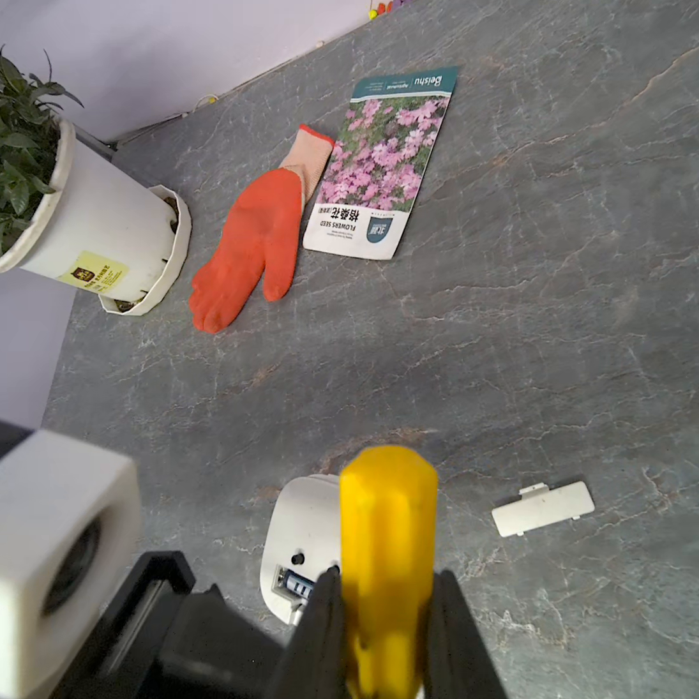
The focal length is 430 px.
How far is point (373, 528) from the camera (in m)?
0.078
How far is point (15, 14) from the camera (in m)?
0.520
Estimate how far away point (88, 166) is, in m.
0.440
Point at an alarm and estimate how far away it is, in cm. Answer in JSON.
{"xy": [301, 541], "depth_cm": 29.1}
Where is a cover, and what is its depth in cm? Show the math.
Pixel: (542, 510)
Edges: (493, 520), (589, 491)
Apparent size = √((589 − 493)² + (520 − 491)²) = 100 px
True size ≈ 5.8 cm
Depth = focal length × true size ÷ apparent size = 430 × 5.8 ÷ 100 = 24.9 cm
